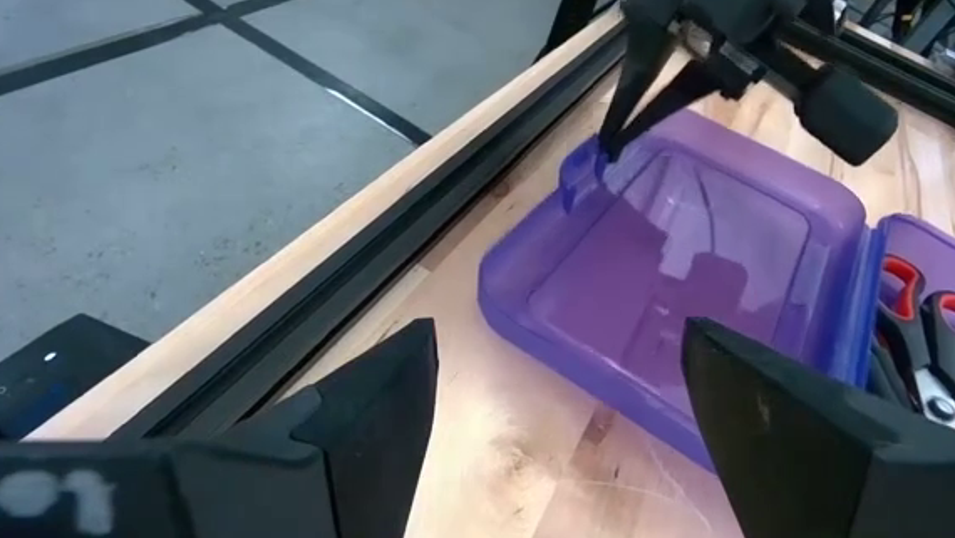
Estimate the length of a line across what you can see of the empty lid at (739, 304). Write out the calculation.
True span ~ 15.1 cm
Edge pixels: (556, 186), (846, 373)
Span in the image = sqrt((846 - 556)**2 + (373 - 186)**2) = 345 px
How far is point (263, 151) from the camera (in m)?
1.424
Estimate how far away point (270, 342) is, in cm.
18.2
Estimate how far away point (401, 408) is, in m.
0.080
